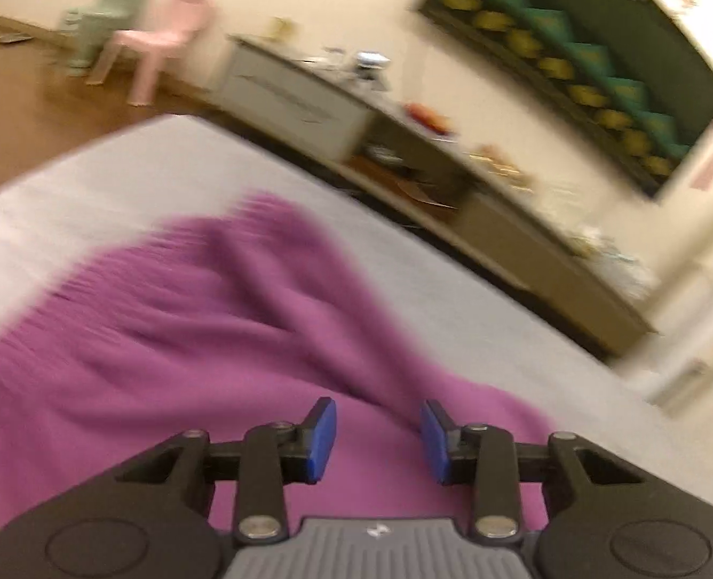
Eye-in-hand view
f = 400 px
(1) How far away does the crumpled purple garment at (174, 329) sit from the point where this was shot (cm)?
Solution: 21.3
(2) Depth estimate for the surface at (120, 228), please. Answer in cm.
Solution: 25.8
(3) Give me the range from the camera to the surface at (684, 202). Answer in cm.
Solution: 147.6
